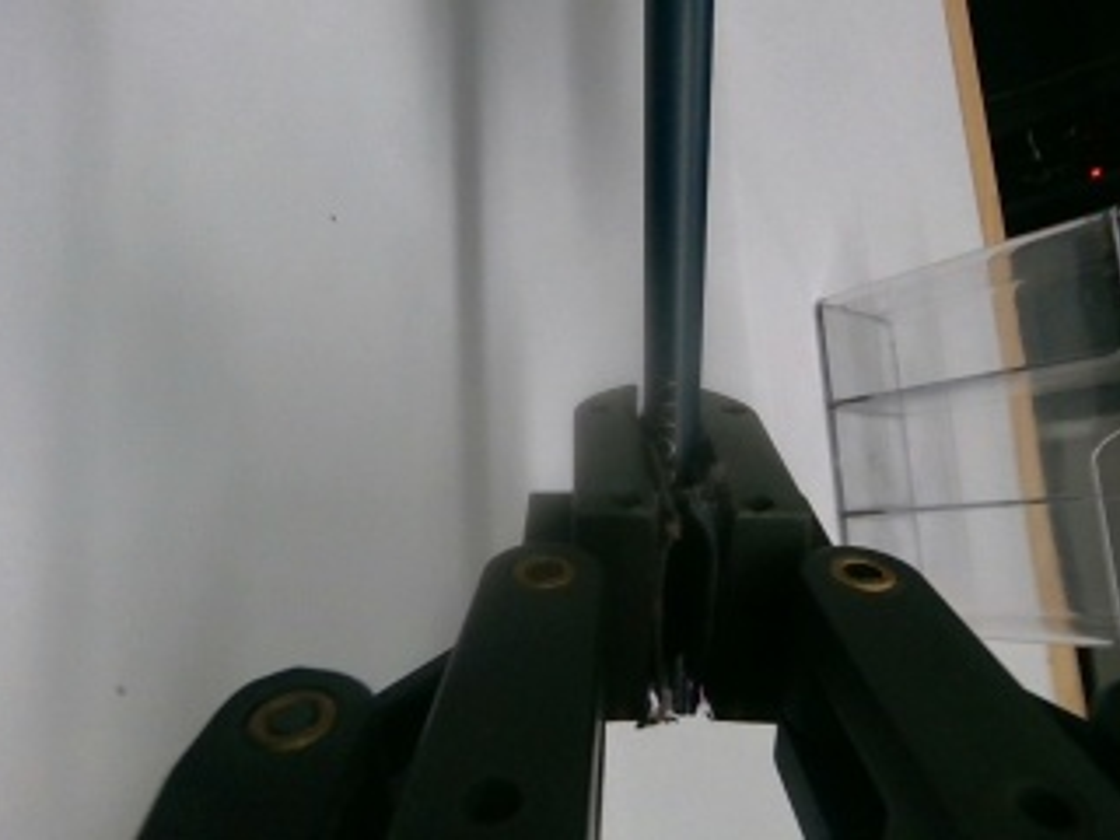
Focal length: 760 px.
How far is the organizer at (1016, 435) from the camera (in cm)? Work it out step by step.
Real size ≈ 12.4 cm
Opposite edges: (978, 253), (1054, 642)
Size in the image = √((1054 - 978)² + (642 - 253)²) = 396 px
Depth = focal length × real size / size in the image = 760 × 12.4 / 396 = 23.8 cm
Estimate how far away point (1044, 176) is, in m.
1.579
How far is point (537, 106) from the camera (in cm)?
21.6
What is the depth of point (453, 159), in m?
0.195
